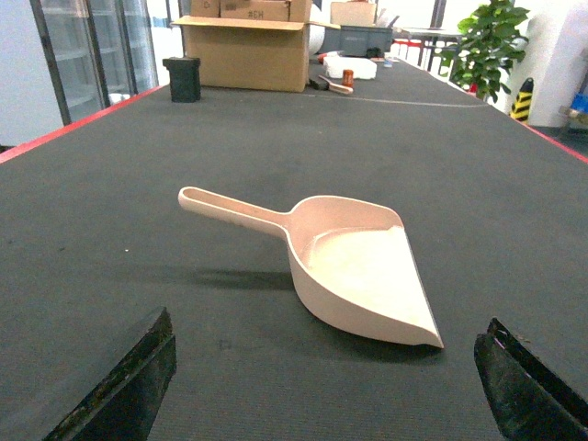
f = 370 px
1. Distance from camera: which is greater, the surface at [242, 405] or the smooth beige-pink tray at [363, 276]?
the smooth beige-pink tray at [363, 276]
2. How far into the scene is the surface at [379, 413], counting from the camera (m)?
0.291 meters
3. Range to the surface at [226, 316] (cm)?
38.1 centimeters
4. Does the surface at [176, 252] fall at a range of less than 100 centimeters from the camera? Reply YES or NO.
YES
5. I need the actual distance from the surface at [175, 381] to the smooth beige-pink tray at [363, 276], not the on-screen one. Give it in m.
0.231 meters
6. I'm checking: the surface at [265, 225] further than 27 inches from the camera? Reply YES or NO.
NO
